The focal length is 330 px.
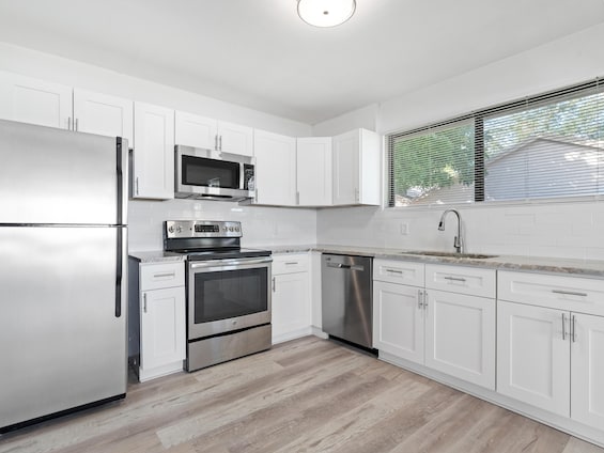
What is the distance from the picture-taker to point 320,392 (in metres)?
2.25

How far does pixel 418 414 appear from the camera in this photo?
200 centimetres

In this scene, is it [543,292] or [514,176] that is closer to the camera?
[543,292]

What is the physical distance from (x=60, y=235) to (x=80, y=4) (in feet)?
4.50

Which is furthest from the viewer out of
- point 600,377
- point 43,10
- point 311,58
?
point 311,58

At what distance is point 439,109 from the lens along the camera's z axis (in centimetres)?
308

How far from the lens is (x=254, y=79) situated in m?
2.98

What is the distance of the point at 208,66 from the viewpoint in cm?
273

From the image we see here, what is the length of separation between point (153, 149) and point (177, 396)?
191cm

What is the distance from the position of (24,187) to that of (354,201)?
2633 millimetres

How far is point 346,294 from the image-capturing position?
10.00ft

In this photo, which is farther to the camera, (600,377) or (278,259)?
(278,259)

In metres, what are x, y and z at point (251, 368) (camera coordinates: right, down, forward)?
(-0.40, 1.13, 2.63)

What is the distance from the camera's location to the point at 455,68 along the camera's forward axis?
280 centimetres

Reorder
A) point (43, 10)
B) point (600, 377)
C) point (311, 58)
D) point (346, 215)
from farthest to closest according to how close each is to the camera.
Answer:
point (346, 215) → point (311, 58) → point (43, 10) → point (600, 377)

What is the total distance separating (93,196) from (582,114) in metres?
3.28

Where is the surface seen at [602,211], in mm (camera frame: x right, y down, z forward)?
(1967, -101, 2178)

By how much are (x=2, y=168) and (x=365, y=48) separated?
2.38 meters

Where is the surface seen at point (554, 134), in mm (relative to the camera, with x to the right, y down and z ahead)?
(1858, -680, 2448)

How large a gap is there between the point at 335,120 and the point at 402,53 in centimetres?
156

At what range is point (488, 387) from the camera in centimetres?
211

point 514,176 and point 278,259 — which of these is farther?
point 278,259

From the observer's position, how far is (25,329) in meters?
1.75
